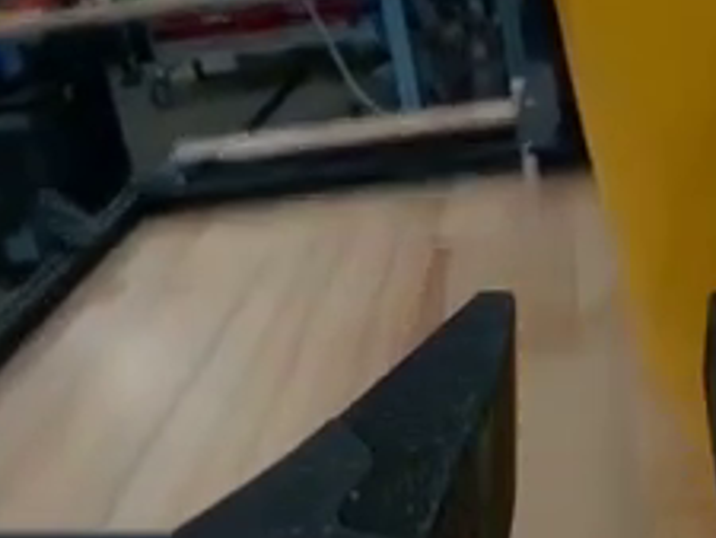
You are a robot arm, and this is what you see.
How far is the point at (x=179, y=482) from me, looking through this camera? (in inches) Format: JSON
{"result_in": 19.7}

So how far away from us is the point at (x=84, y=84) in this picture? (in inches) Format: JSON
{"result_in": 150.7}

dist the point at (x=84, y=84) to the point at (x=179, y=482)? (in inches) Format: JSON
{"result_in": 138.7}

Which sits closer to the camera, the point at (x=440, y=253) or the point at (x=144, y=485), in this frame? Format: JSON
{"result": "point at (x=144, y=485)"}

From the camera, how far is the point at (x=628, y=148)? (in inches) Format: JSON
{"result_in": 5.9}

How far away does the point at (x=147, y=74) sit from the point where this was shot? (in inches) Format: JSON
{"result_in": 214.8}

Let me know the depth of the point at (x=167, y=230). (in inches) Format: JSON
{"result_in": 33.1}

